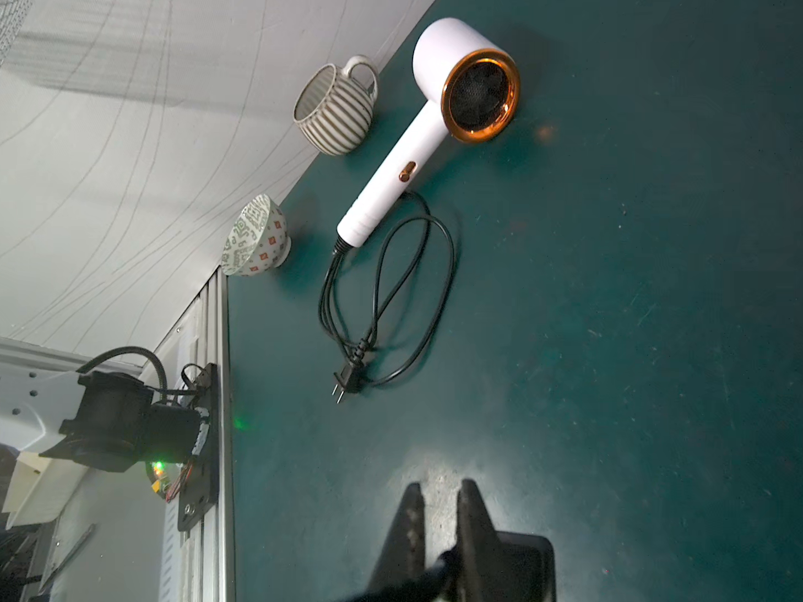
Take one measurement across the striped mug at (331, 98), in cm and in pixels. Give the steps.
Actual size ≈ 11.0 cm
Opposite edges: (306, 86), (372, 118)
Size in the image = sqrt((372 - 306)^2 + (118 - 86)^2) = 73 px
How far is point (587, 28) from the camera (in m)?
0.352
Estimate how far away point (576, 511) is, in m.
0.212
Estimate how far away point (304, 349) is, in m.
0.442
